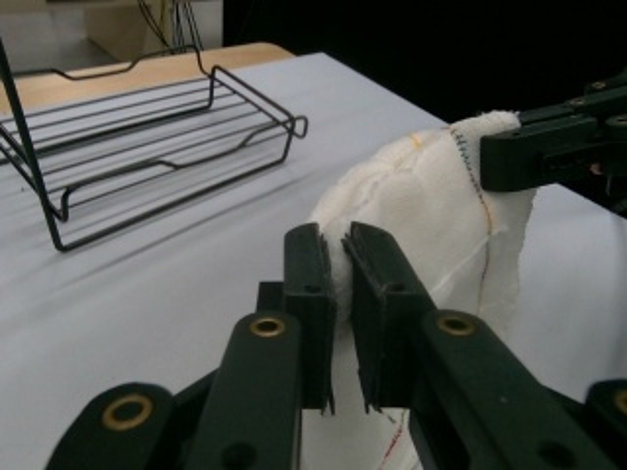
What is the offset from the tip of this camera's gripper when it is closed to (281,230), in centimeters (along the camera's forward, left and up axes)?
(20.1, 2.8, 1.1)

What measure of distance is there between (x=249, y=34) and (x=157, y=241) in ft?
4.394

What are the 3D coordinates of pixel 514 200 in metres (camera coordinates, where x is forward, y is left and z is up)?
(0.179, -0.082, 0.014)

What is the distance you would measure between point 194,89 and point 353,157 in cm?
18.7

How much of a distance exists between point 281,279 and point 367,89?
35.3 centimetres

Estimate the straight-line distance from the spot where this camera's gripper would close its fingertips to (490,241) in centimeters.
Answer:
8.8

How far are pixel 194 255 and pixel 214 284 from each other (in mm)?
28

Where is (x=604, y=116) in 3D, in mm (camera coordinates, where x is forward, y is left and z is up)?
(183, -121, 50)

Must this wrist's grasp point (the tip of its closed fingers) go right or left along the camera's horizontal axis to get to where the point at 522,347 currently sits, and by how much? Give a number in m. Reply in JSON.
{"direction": "right", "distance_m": 0.132}

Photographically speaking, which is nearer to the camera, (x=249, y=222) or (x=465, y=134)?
(x=465, y=134)

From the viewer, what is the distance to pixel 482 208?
0.170 metres

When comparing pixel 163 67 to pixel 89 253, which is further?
pixel 163 67

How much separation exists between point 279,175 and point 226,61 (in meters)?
0.262

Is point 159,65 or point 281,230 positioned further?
point 159,65

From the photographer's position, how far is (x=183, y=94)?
43.1 centimetres

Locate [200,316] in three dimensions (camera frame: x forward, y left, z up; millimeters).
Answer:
(245, 66, -47)

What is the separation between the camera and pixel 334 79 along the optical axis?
0.543m

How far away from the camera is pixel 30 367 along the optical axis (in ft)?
0.659

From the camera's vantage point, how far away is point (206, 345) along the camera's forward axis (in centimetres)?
23.2

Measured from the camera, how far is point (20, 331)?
0.697 ft

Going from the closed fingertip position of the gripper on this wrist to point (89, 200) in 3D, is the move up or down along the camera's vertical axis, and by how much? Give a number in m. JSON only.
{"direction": "up", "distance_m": 0.032}

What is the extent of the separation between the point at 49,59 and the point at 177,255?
1.818 metres

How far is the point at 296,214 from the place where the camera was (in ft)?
1.089

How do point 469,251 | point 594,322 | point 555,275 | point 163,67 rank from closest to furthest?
point 469,251
point 594,322
point 555,275
point 163,67

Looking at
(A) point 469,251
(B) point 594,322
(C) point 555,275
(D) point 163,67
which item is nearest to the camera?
(A) point 469,251

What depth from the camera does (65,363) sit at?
207 millimetres

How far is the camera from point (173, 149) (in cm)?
35.8
